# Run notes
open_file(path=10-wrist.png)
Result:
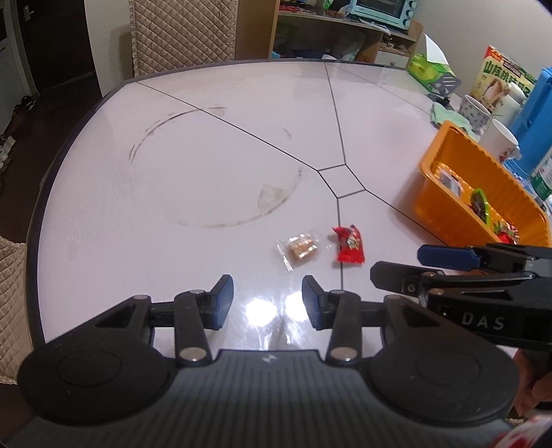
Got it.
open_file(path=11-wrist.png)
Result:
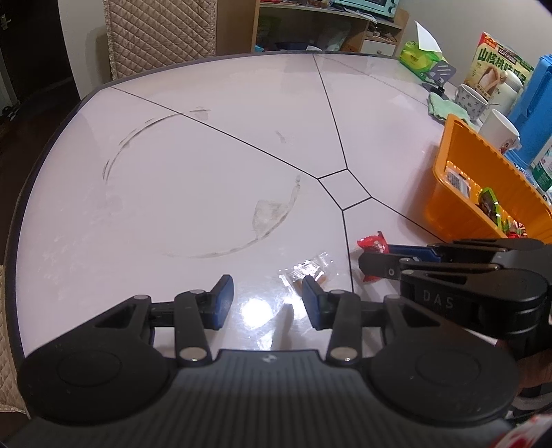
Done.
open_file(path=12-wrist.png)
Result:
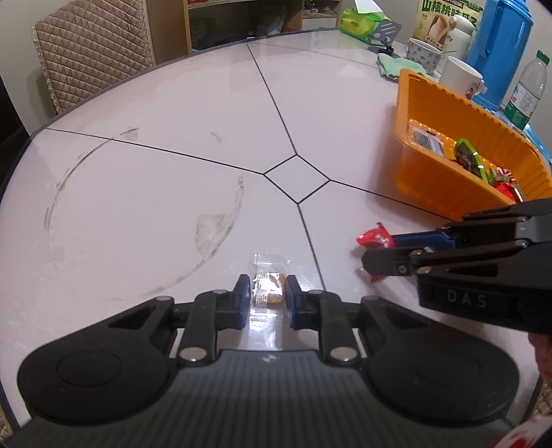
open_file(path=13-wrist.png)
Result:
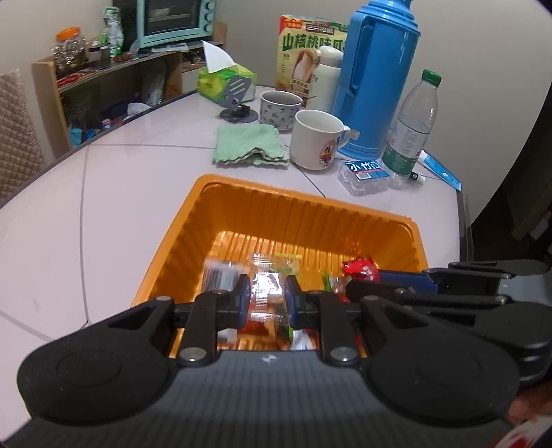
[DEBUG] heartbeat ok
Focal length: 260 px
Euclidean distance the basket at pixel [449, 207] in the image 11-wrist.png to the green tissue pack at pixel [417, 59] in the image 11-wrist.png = 59.7 cm
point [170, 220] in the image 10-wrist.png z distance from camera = 24.1 cm
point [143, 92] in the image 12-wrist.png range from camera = 33.1 cm
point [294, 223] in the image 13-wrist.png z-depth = 30.5 cm
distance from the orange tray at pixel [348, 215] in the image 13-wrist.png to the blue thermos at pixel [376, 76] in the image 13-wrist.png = 27.7 cm
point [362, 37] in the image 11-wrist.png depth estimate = 97.1 cm
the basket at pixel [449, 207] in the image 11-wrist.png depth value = 21.9 cm
